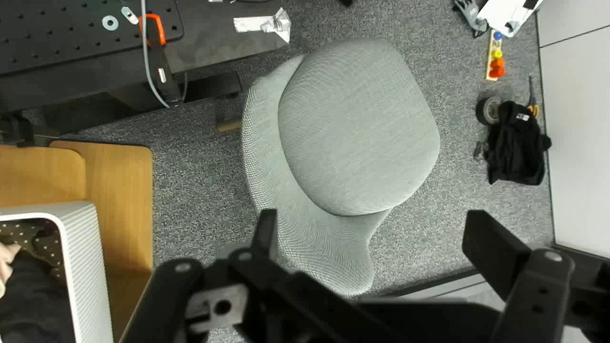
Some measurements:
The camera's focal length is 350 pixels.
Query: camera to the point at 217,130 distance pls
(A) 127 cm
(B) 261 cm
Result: (A) 127 cm
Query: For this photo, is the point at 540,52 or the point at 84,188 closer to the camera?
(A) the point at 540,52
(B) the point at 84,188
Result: (B) the point at 84,188
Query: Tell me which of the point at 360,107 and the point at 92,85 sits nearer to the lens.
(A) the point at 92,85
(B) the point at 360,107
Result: (A) the point at 92,85
